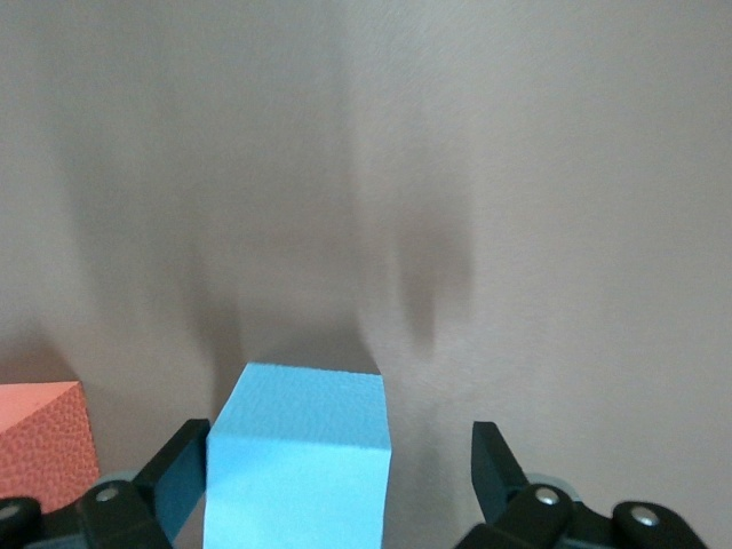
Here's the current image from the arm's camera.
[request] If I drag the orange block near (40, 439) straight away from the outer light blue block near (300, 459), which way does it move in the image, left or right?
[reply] Left.
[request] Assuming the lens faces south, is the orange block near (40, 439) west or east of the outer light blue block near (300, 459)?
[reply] East.
